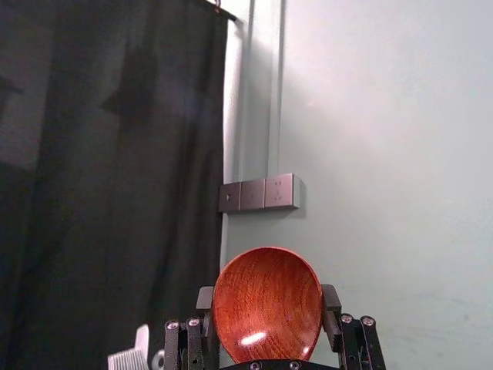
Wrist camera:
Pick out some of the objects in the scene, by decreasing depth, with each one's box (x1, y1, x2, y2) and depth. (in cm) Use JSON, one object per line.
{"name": "grey wall socket", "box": [219, 173, 301, 214], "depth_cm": 80.7}
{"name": "black curtain", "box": [0, 0, 227, 369], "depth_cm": 79.2}

